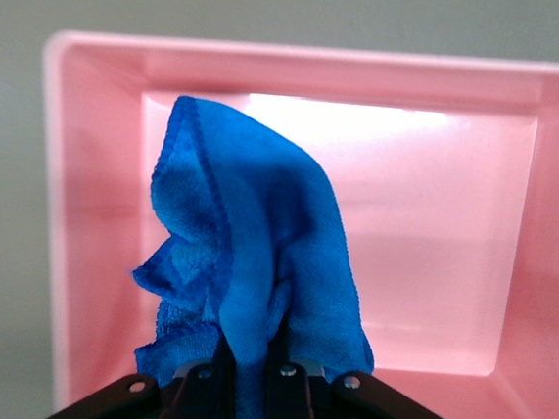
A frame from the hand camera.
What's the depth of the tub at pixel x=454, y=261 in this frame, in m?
0.30 m
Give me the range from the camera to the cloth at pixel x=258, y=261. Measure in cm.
15 cm
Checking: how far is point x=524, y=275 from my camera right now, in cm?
29 cm
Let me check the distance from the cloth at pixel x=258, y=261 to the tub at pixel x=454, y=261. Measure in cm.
21 cm
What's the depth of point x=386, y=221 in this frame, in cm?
30 cm
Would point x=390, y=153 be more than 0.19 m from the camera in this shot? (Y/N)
Y
